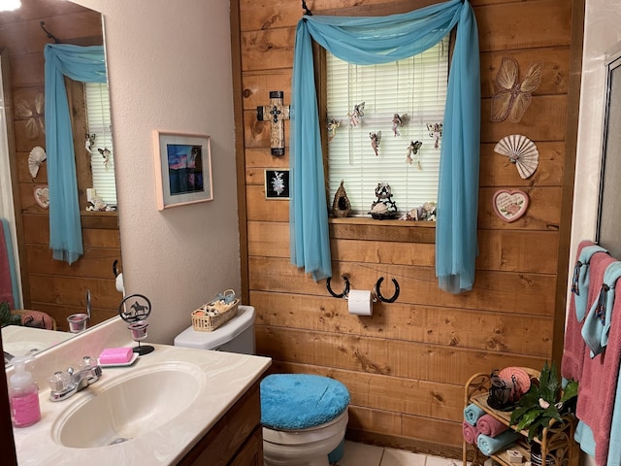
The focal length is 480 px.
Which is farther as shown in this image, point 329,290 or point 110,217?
point 329,290

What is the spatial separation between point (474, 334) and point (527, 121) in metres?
1.03

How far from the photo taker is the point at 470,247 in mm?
2195

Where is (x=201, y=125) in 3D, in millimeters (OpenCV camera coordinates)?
(-515, -506, 2262)

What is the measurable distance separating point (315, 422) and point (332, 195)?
1.14m

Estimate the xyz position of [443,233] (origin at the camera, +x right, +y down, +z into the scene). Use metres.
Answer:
(0.61, 0.00, 2.21)

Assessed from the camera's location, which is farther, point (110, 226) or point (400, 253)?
point (400, 253)

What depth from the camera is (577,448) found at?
6.26 feet

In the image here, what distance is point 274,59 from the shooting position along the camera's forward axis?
97.8 inches

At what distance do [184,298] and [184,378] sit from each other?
0.61 meters

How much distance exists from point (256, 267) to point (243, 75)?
1.04 metres

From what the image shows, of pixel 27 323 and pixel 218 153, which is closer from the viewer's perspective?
pixel 27 323

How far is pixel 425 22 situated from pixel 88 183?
1.59 metres

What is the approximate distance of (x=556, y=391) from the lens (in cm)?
191

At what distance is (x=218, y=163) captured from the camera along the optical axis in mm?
2436

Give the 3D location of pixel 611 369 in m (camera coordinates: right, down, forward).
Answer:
(0.87, 0.39, 1.39)

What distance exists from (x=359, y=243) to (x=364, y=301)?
30 centimetres

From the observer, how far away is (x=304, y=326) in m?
2.64

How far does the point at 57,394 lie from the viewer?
4.55 feet

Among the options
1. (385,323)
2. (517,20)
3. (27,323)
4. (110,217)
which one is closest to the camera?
(27,323)

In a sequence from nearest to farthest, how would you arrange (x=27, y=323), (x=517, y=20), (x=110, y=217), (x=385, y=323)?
1. (x=27, y=323)
2. (x=110, y=217)
3. (x=517, y=20)
4. (x=385, y=323)

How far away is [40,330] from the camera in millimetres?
1458

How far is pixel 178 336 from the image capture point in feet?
6.57
